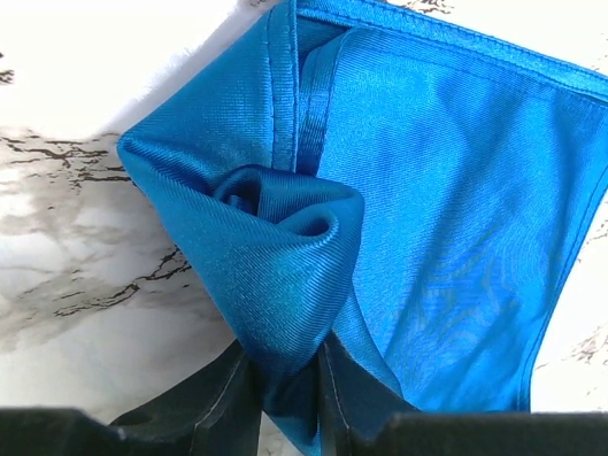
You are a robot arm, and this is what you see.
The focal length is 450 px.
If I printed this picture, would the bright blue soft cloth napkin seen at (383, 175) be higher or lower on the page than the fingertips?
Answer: higher
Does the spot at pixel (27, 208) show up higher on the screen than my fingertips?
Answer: yes
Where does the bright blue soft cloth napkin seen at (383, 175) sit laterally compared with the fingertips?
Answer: 3.1 centimetres to the right
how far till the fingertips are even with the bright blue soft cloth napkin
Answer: about 4.2 centimetres
